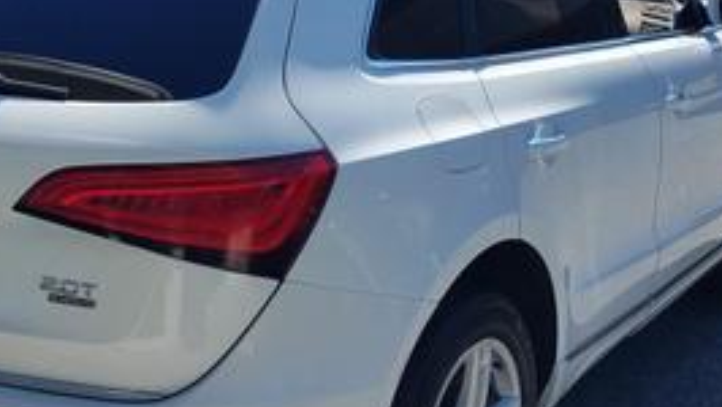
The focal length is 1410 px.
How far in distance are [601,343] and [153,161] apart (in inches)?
70.8

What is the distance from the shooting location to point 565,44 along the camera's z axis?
3845mm

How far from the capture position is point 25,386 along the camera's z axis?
9.04 feet

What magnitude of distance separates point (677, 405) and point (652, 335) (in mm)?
687

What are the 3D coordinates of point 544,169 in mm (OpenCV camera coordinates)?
(450, -84, 3461)

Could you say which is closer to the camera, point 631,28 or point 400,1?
point 400,1

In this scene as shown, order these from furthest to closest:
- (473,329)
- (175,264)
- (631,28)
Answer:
(631,28), (473,329), (175,264)

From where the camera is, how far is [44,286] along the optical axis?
271 centimetres

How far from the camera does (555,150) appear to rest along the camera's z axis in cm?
351

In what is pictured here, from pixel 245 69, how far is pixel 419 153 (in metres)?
0.44

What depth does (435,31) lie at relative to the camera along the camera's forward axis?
3.32m

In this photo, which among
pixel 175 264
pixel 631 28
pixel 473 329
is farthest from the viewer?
pixel 631 28

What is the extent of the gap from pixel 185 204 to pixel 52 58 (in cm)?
50

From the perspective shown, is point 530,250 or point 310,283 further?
point 530,250

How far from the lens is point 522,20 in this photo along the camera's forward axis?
368 cm

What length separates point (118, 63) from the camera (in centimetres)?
283

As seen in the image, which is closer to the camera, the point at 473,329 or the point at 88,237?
the point at 88,237

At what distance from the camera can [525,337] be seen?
3.47 metres

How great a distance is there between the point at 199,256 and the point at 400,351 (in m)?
0.52

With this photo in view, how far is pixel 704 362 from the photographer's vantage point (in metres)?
5.03

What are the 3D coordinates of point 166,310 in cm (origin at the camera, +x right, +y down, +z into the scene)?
(-36, 20, 265)

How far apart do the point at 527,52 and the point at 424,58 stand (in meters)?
0.50

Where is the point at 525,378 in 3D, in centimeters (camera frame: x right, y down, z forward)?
(41, 43, 352)
